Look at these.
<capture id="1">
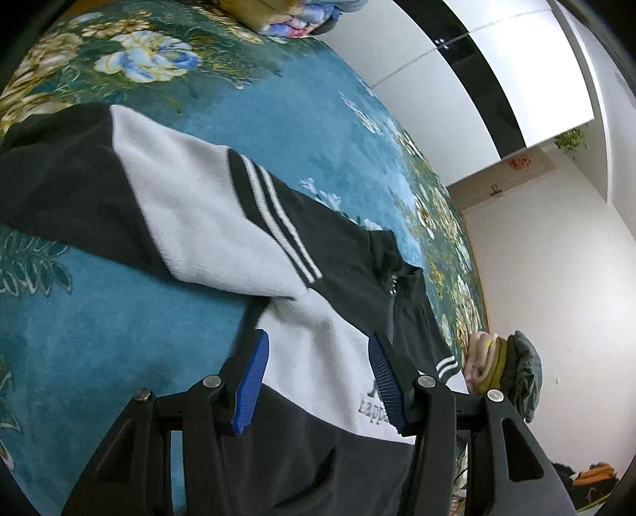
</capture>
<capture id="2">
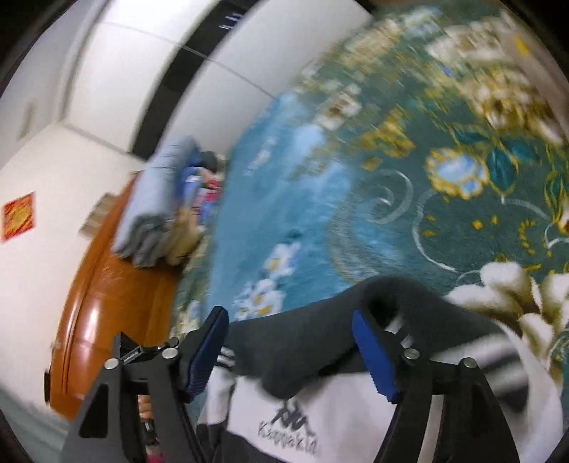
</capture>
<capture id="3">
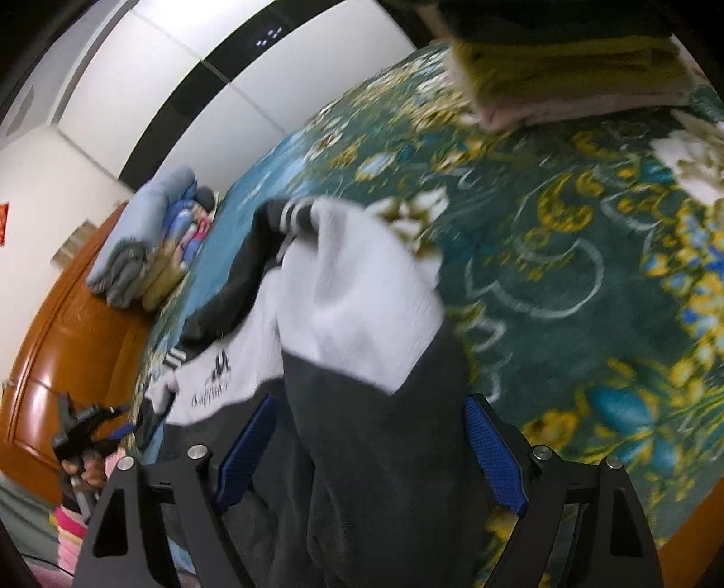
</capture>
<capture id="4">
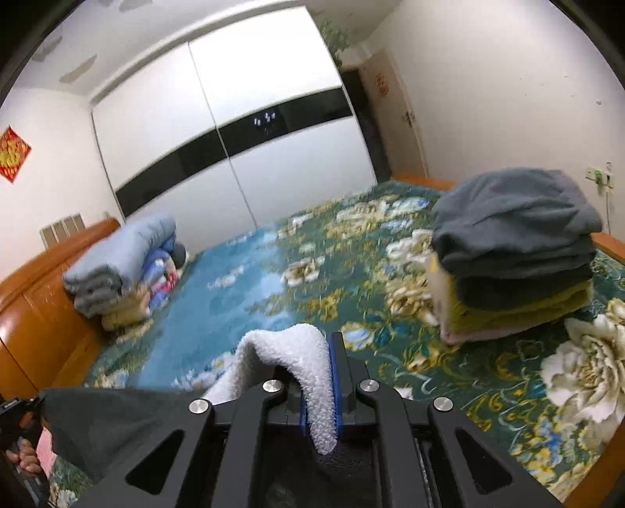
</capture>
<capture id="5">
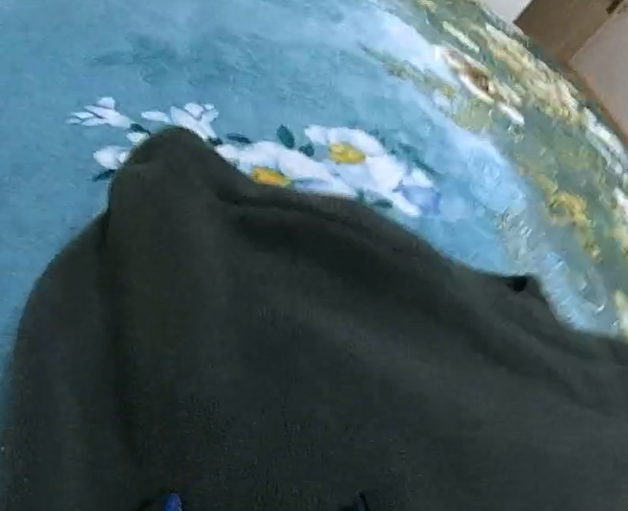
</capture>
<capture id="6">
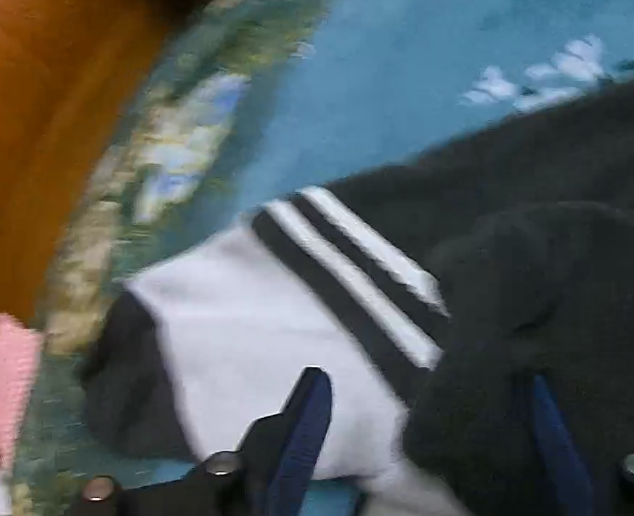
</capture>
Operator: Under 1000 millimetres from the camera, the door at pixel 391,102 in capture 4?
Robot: no
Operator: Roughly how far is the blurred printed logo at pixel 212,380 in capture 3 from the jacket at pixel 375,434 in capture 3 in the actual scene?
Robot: 298 millimetres
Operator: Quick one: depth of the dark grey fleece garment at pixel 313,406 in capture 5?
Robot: 129 millimetres
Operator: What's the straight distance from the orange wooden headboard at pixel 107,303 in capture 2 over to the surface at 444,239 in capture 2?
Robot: 1268 millimetres
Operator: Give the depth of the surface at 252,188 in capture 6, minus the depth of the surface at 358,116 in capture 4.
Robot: -2754 millimetres
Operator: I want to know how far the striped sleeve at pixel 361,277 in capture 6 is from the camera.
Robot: 197 millimetres
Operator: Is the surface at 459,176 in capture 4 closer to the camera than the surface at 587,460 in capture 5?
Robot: no
